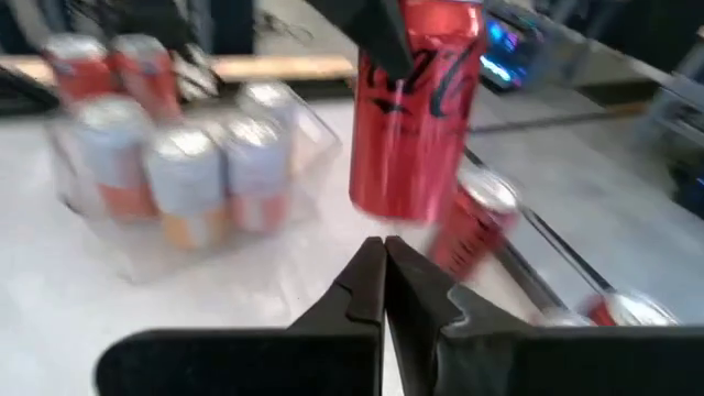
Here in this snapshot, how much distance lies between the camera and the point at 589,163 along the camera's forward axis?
7.644 feet

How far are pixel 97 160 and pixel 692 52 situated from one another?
397.1cm

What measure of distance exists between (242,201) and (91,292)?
16.5 cm

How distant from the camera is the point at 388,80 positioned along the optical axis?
0.166 meters

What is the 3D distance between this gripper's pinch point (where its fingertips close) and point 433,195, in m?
0.087

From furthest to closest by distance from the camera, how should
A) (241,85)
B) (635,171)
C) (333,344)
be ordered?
(635,171) → (241,85) → (333,344)

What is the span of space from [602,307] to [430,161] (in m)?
0.206

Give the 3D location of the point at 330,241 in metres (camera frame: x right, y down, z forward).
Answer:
(-0.025, 0.054, 0.437)

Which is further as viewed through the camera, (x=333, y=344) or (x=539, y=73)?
(x=539, y=73)

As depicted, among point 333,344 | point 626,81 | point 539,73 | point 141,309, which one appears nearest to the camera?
point 333,344

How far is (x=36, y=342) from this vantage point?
29.8 centimetres

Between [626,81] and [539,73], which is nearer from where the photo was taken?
[539,73]

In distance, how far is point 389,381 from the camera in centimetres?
32.5

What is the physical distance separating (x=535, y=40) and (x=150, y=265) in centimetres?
314.1

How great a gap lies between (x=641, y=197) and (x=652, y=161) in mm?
622

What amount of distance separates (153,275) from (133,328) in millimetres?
56

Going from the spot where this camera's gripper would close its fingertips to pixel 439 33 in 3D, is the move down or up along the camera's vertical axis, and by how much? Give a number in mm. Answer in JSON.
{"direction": "up", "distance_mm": 91}

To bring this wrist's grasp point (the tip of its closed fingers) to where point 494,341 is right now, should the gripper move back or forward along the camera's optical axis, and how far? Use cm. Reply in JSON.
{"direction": "back", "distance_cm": 6.4}

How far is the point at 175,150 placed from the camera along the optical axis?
30.9 cm

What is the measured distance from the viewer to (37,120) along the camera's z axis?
506 millimetres

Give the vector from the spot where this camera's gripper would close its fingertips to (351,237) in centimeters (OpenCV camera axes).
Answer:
(-1.0, 3.1, 34.0)

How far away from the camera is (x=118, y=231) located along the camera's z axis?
0.393 metres

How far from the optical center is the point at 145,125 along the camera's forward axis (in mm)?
342

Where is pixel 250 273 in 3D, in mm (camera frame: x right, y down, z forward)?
(-110, 82, 384)

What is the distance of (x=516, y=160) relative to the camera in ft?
7.232

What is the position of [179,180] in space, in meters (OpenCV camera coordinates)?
(-0.154, -0.015, 0.317)

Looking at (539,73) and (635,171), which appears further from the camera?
(539,73)
